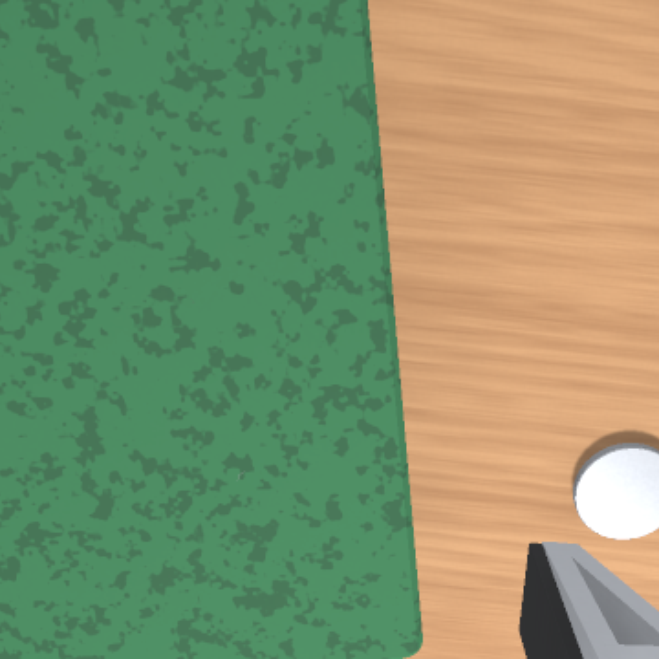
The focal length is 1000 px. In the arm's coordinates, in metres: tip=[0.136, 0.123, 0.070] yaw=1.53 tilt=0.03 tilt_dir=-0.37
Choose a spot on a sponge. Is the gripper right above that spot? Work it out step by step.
Sponge: pixel (138, 315)
Spot straight below the gripper: (186, 402)
Error right in the image: about -0.006 m
Error up in the image: about 0.014 m
Image right, in the arm's axes = (cos(yaw), sin(yaw)) = (cos(1.53), sin(1.53)) = (0.041, 0.999)
Image up, in the arm's axes = (-sin(yaw), cos(yaw)) = (-0.999, 0.041)
Move = error right * image right + error up * image up = -0.006 * (0.041, 0.999) + 0.014 * (-0.999, 0.041) = (-0.014, -0.005) m
Target = tip + move = (0.136, 0.123) + (-0.014, -0.005) = (0.122, 0.118) m
Length of the move = sqrt((-0.014)^2 + (-0.005)^2) = 0.015 m
Lined up (within 0.02 m)? 0.015 < 0.02, so yes
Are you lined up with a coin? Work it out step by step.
Coin: pixel (626, 491)
Spot straight below the gripper: (186, 402)
Error right in the image: about 0.074 m
Error up in the image: about -0.027 m
Image right, in the arm's axes = (cos(yaw), sin(yaw)) = (cos(1.53), sin(1.53)) = (0.041, 0.999)
Image up, in the arm's axes = (-sin(yaw), cos(yaw)) = (-0.999, 0.041)
Move = error right * image right + error up * image up = 0.074 * (0.041, 0.999) + (-0.027) * (-0.999, 0.041) = (0.030, 0.073) m
Target = tip + move = (0.136, 0.123) + (0.030, 0.073) = (0.166, 0.196) m
Length of the move = sqrt(0.030^2 + 0.073^2) = 0.079 m
Lined up (within 0.02 m)? 0.079 >= 0.02, so no
